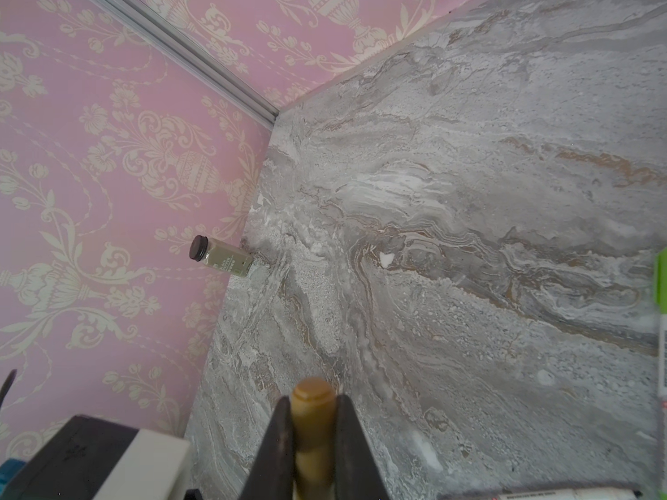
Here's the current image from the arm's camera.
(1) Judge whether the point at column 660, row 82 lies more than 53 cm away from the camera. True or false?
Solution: false
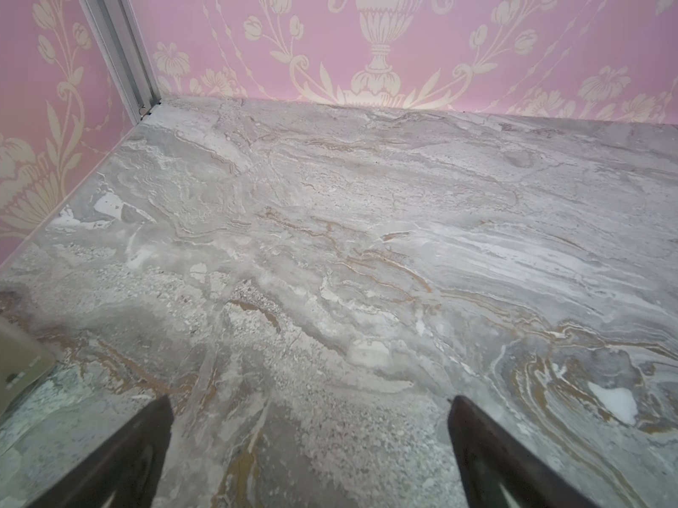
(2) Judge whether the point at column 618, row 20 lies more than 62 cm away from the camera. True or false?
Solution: false
